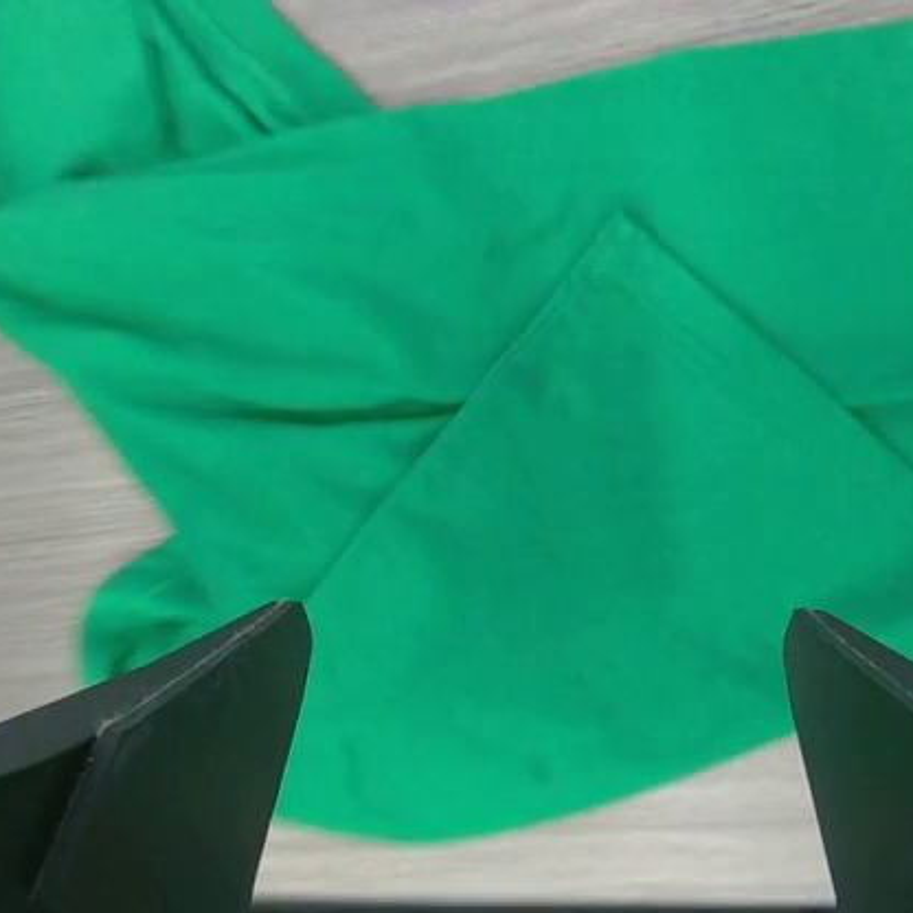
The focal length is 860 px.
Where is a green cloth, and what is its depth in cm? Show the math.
Location: (565, 382)
Edge pixels: (500, 97), (500, 828)
Size in the image = 828 - 97 = 731 px
Actual size ≈ 27.0 cm
Distance = focal length × actual size / size in the image = 860 × 27.0 / 731 = 31.8 cm
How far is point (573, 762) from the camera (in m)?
0.326
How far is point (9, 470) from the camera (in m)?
0.369
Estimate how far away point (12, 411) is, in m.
0.365
